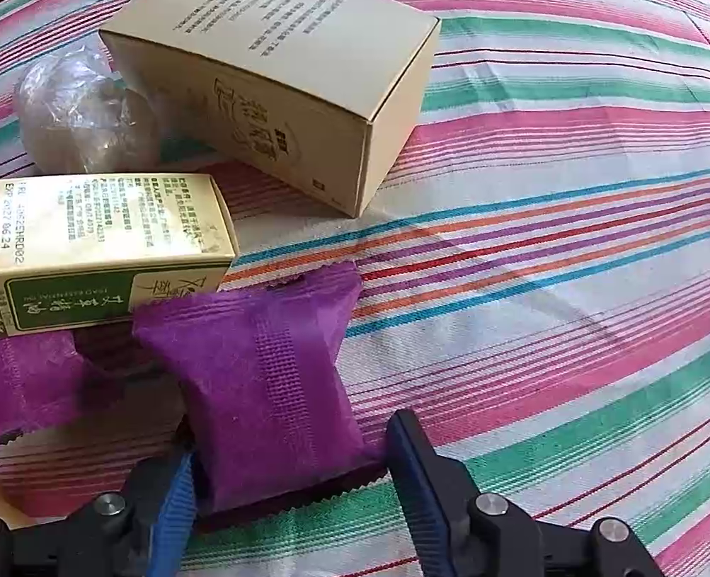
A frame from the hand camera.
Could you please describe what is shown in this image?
A gripper with dark fingers is positioned around a sealed purple packet on a striped cloth. Two small printed boxes, a round item in clear wrapping and part of another purple packet are nearby.
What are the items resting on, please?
A multicoloured striped cloth
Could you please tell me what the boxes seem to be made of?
They seem to be made of thin cardboard.
Pixel x=615, y=21 vs pixel x=587, y=89: how much deeper into the scene is the first? (Unit: millimetres) Roughly is fine.
26 millimetres
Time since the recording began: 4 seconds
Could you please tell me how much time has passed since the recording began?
4 seconds have passed since the recording began.
Tell which is farther away: the green-and-cream carton at x=92, y=249 or pixel x=469, y=1.
pixel x=469, y=1
